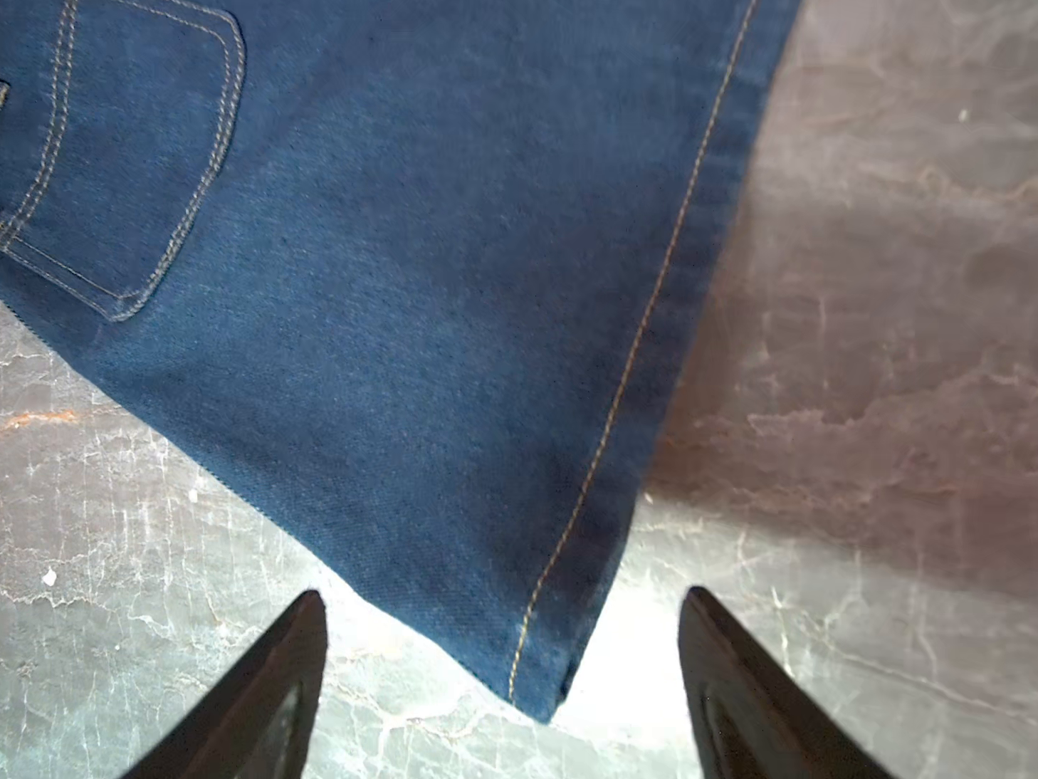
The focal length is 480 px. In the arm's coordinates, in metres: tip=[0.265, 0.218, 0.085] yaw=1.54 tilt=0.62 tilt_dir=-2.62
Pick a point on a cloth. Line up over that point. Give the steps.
Cloth: pixel (350, 198)
Where the gripper would land: (564, 515)
Error right in the image ≈ -0.064 m
Error up in the image ≈ 0.099 m
Image right, in the arm's axes = (cos(yaw), sin(yaw)) = (cos(1.54), sin(1.54)) = (0.031, 1.000)
Image up, in the arm's axes = (-sin(yaw), cos(yaw)) = (-1.000, 0.031)
Move = error right · image right + error up · image up = -0.064 · (0.031, 1.000) + 0.099 · (-1.000, 0.031) = (-0.101, -0.061) m
New position = tip + move = (0.265, 0.218) + (-0.101, -0.061) = (0.164, 0.157) m
Distance to move = √((-0.101)² + (-0.061)²) = 0.118 m
Lined up already (within 0.02 m)? 0.118 ≥ 0.02, so no
